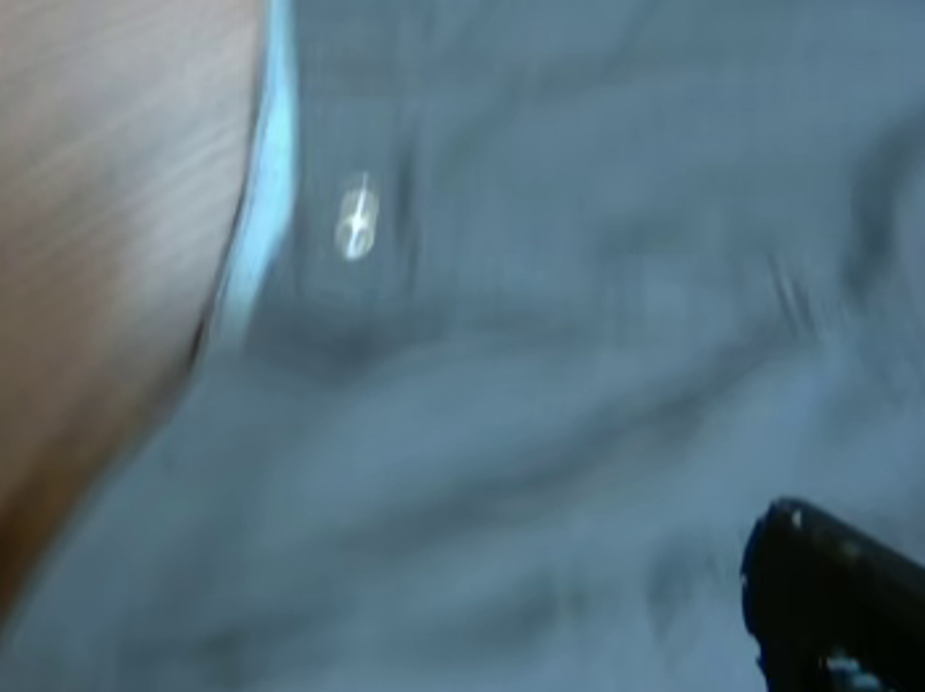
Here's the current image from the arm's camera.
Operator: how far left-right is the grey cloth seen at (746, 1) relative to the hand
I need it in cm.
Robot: Right: 17.8 cm
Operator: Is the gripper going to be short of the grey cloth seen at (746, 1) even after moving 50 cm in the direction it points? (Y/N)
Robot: N
